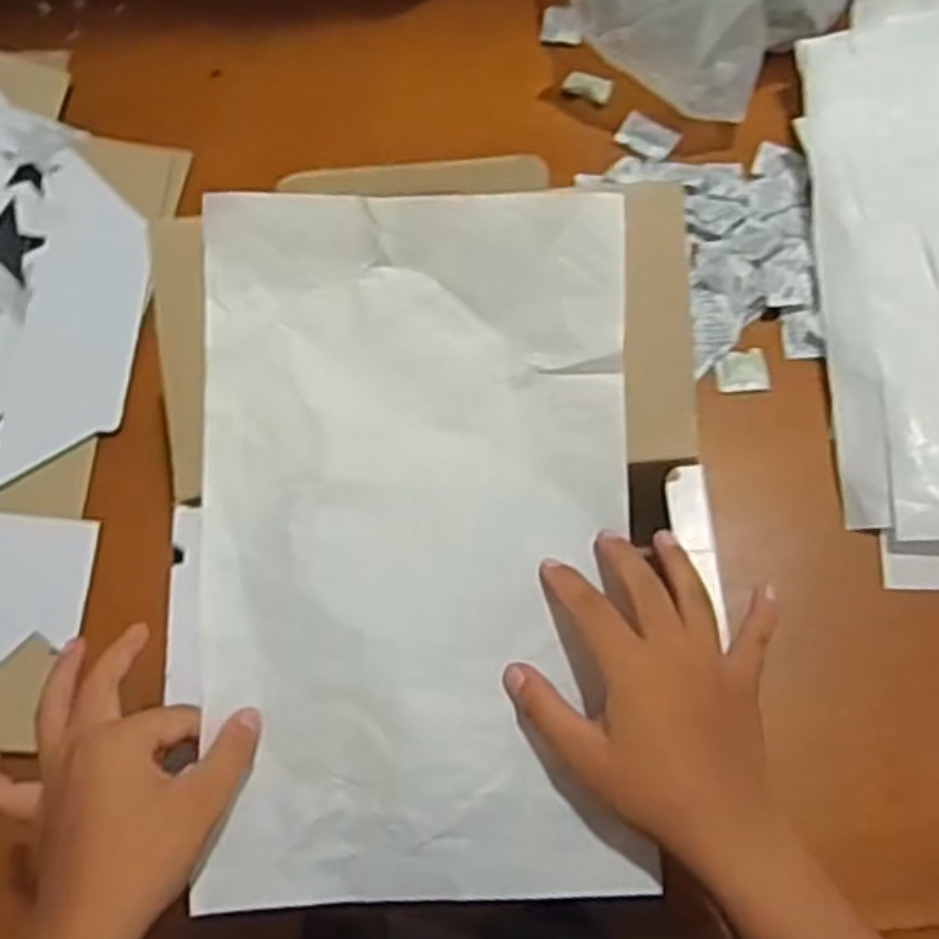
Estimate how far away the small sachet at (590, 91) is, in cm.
72.3
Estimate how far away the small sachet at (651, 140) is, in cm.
70.6
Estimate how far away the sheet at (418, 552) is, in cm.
45.4
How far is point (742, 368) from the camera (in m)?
0.632
